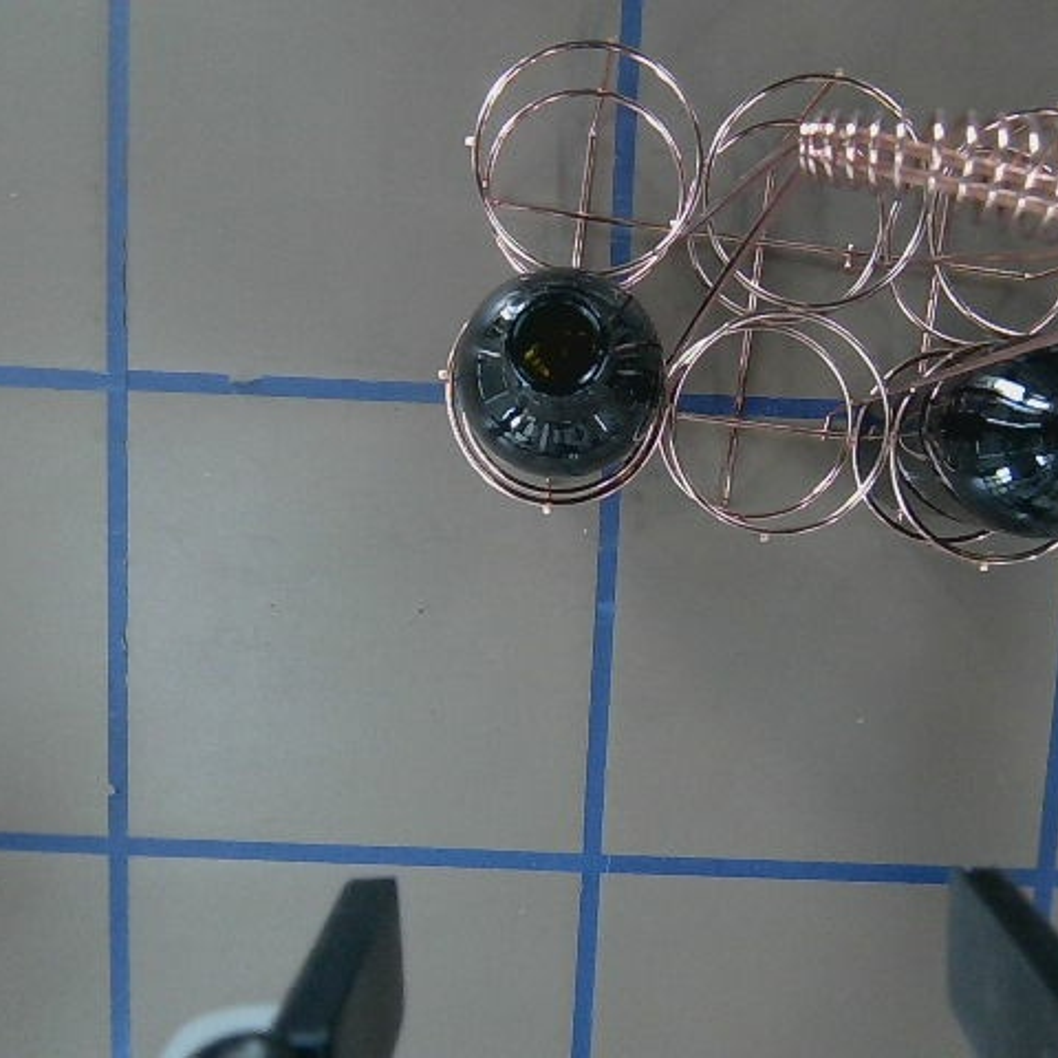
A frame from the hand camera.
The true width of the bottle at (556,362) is 6.9 centimeters.
